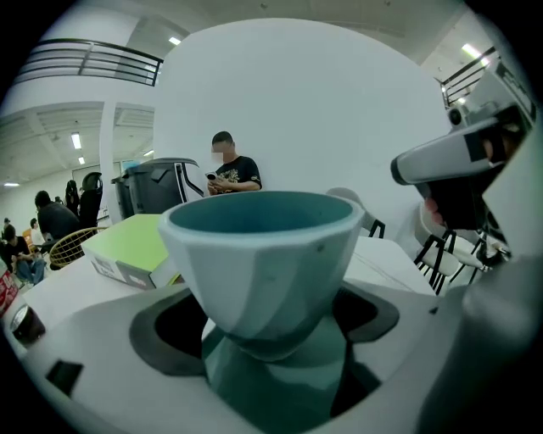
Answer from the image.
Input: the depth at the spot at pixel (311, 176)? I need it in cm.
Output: 101.1 centimetres
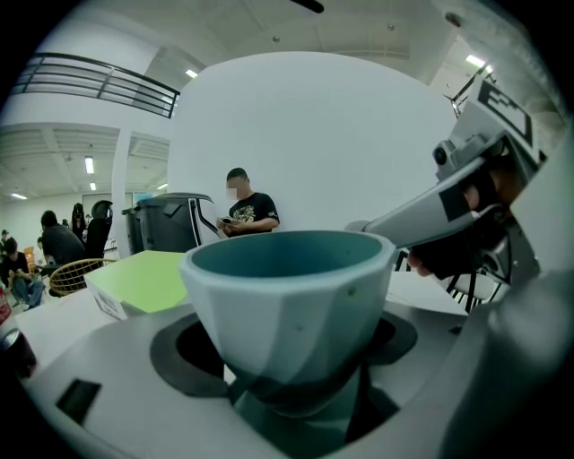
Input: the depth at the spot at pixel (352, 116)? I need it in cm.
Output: 86.1 centimetres
